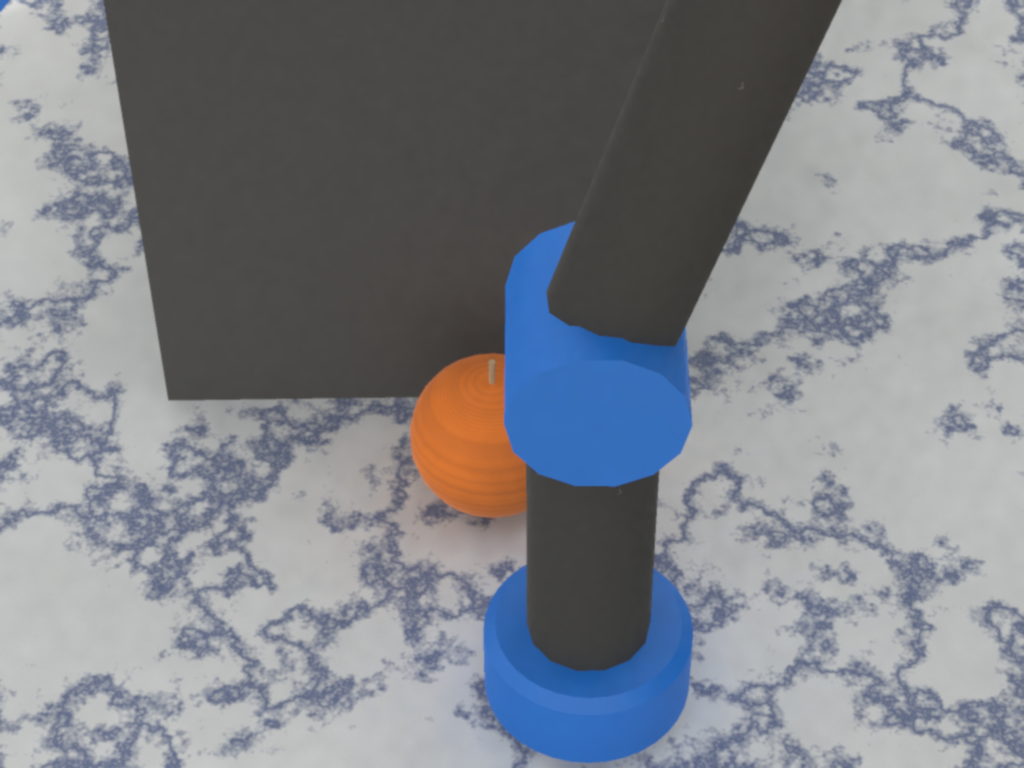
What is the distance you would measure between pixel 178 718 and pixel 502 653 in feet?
0.384

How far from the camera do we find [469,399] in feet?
2.700

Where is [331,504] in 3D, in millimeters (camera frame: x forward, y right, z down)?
(862, -67, 45)

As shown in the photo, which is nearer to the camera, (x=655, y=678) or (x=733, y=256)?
(x=655, y=678)

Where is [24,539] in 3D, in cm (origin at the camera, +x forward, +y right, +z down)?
(85.0, -18.0, 5.7)

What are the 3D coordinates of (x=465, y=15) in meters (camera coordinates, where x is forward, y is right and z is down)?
(0.769, -0.015, -0.123)

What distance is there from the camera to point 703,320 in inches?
36.58

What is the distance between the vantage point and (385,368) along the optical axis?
888 mm

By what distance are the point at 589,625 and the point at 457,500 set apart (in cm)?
10.4

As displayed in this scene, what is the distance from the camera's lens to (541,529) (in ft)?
2.376

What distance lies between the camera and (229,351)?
881 millimetres

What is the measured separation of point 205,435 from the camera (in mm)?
887

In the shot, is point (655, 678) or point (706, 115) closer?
point (706, 115)

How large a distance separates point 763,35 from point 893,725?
30.4 centimetres

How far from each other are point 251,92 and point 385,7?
59 mm

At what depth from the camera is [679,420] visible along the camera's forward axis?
0.664 metres

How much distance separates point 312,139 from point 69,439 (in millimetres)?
166

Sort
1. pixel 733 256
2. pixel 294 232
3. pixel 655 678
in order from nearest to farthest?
pixel 655 678, pixel 294 232, pixel 733 256

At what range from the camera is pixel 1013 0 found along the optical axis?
107.7cm

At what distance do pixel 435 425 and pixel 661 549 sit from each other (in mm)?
96

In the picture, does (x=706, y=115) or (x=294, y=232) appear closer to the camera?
(x=706, y=115)

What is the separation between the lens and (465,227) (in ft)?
2.745

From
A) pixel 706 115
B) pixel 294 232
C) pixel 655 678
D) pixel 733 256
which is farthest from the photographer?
pixel 733 256
